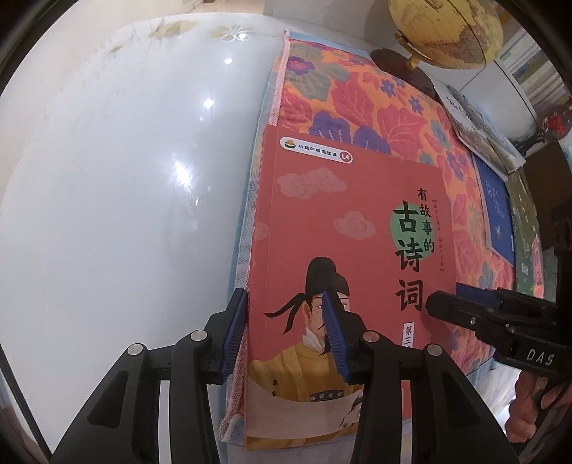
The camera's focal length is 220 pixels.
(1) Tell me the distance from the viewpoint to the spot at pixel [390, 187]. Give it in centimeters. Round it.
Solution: 15 cm or so.
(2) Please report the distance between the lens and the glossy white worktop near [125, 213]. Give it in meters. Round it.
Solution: The glossy white worktop near [125, 213] sits about 0.12 m away.
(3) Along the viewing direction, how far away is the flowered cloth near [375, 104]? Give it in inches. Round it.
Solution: I'd estimate 8 in.
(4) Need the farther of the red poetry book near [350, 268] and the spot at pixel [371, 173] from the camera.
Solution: the spot at pixel [371, 173]
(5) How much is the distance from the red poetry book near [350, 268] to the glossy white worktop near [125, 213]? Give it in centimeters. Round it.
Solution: Around 15 cm.
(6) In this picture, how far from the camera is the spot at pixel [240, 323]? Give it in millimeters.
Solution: That's 93 mm.
